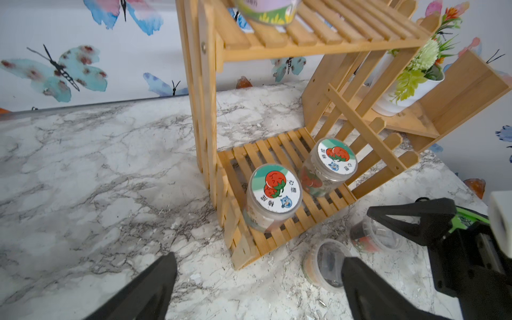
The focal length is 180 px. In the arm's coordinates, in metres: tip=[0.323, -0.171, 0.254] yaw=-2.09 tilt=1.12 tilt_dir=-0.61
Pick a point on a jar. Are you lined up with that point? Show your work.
Jar: pixel (274, 190)
Spot straight below the gripper: (229, 292)
Offset right in the image ≈ 0.049 m
Offset up in the image ≈ 0.112 m
Image right, in the arm's axes = (cos(yaw), sin(yaw)) = (cos(-2.09), sin(-2.09)) = (-0.496, -0.868)
Image up, in the arm's axes = (-sin(yaw), cos(yaw)) = (0.868, -0.496)
Move = offset right * image right + offset up * image up = 0.049 * (-0.496, -0.868) + 0.112 * (0.868, -0.496) = (0.073, -0.098) m
Target = tip + move = (0.323, -0.171) + (0.073, -0.098) = (0.396, -0.269) m
Length of the move = sqrt(0.073^2 + (-0.098)^2) = 0.122 m
Lined up (within 0.02 m)? 0.122 >= 0.02, so no
